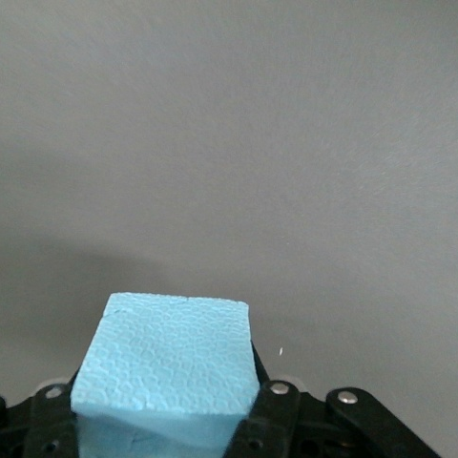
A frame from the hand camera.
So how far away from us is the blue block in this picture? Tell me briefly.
Looks like 12.3 cm.
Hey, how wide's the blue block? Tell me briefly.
Just about 5.8 cm.
